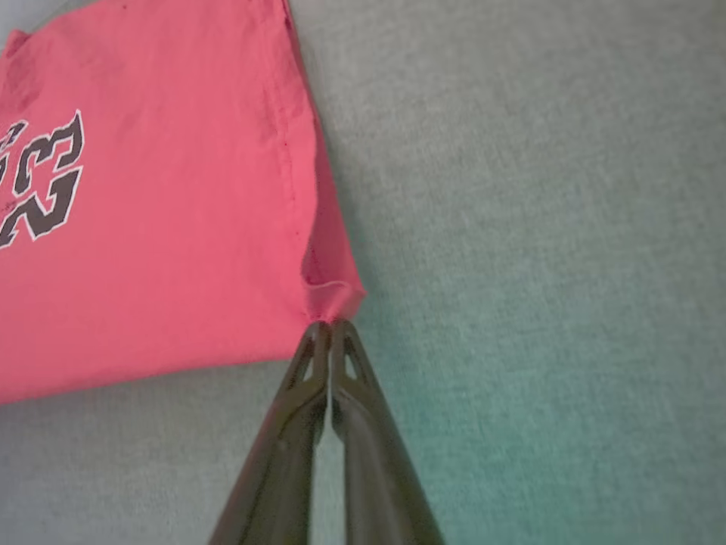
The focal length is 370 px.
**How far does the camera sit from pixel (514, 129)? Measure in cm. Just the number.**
15.1

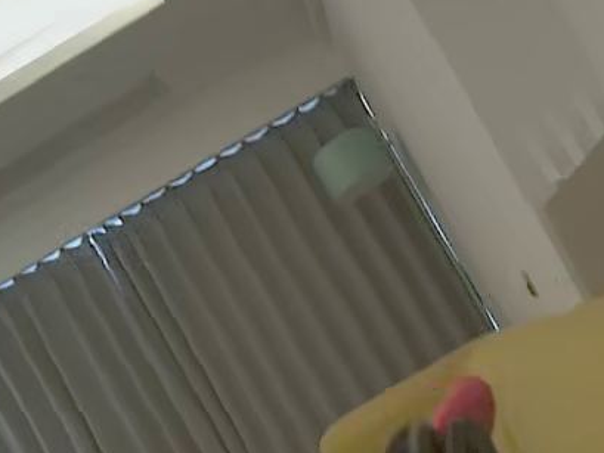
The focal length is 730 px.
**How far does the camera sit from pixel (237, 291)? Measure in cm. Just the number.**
378.3

